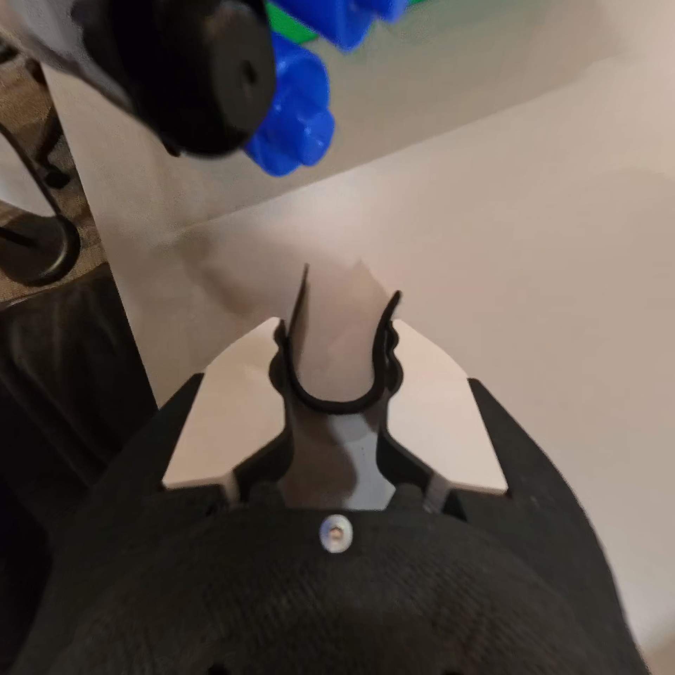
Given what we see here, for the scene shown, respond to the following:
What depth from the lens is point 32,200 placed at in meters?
0.08

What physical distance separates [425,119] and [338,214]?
79 mm

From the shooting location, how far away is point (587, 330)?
0.487 feet

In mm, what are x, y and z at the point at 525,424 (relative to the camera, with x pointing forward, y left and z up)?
(142, -94, -43)

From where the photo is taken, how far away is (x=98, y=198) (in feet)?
0.52

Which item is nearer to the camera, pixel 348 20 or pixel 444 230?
pixel 348 20

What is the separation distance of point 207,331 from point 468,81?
211 mm

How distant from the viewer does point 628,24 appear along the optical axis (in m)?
0.17

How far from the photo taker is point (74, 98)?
16.8 cm

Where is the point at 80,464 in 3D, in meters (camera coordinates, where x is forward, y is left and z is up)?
(0.196, 0.178, -0.088)

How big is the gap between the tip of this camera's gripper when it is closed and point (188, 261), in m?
0.09

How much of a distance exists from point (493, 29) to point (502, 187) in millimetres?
106

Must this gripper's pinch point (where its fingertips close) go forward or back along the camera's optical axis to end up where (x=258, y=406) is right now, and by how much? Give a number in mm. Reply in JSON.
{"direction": "back", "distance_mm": 65}

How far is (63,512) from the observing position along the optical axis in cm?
18.2

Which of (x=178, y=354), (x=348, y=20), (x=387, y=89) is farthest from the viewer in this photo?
(x=387, y=89)

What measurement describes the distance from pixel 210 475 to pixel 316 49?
0.768 ft

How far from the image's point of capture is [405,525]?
0.05 metres

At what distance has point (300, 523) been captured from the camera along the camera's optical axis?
5.2cm

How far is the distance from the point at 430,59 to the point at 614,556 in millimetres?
284

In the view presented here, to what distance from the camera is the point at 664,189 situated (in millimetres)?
159

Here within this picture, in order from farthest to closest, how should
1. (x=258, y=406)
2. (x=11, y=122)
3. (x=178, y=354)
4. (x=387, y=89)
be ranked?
(x=11, y=122), (x=387, y=89), (x=178, y=354), (x=258, y=406)

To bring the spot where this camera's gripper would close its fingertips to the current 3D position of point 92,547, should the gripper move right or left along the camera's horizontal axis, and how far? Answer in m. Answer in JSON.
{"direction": "left", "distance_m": 0.044}

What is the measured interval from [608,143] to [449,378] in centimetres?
18.7

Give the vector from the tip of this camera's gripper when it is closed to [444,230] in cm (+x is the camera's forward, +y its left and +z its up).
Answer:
(1.1, -6.0, 5.3)

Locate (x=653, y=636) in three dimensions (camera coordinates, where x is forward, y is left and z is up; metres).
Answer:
(0.128, -0.143, -0.135)

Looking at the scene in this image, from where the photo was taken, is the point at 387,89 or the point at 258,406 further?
the point at 387,89

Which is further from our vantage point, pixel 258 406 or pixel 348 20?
pixel 258 406
